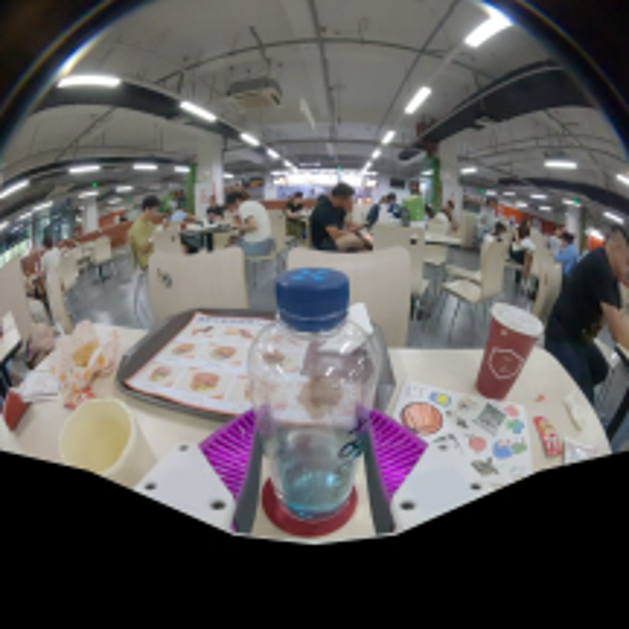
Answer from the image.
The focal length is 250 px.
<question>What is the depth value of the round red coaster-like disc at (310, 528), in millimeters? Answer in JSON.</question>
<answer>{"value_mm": 158}</answer>
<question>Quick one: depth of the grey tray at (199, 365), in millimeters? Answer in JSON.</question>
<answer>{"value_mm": 368}</answer>
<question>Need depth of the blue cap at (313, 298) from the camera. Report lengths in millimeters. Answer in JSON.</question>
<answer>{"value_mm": 85}</answer>
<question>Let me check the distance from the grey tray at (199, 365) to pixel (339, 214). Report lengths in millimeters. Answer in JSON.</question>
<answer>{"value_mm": 2339}</answer>
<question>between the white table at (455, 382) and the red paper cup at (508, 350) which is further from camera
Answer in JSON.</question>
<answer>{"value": "white table"}</answer>
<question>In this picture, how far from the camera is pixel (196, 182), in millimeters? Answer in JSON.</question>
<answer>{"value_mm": 6149}</answer>
